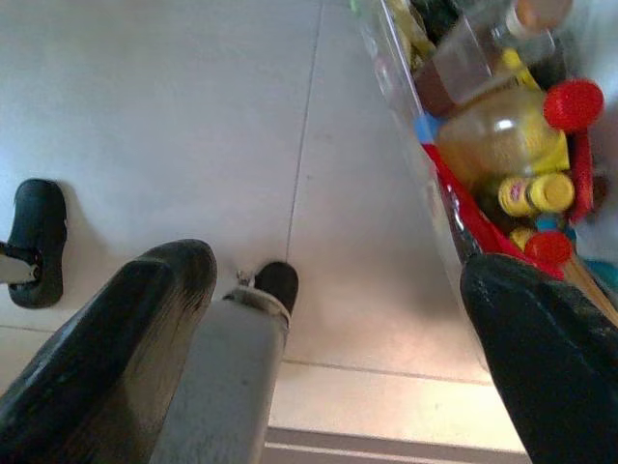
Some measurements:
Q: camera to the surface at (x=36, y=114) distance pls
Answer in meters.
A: 0.604m
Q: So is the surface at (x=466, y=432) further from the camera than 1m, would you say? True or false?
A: false
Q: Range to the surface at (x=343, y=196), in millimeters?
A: 639mm
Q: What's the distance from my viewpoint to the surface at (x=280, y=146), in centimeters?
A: 62.5cm
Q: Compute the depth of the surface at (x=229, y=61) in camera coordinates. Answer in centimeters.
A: 60.9cm
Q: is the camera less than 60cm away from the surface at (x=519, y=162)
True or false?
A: true
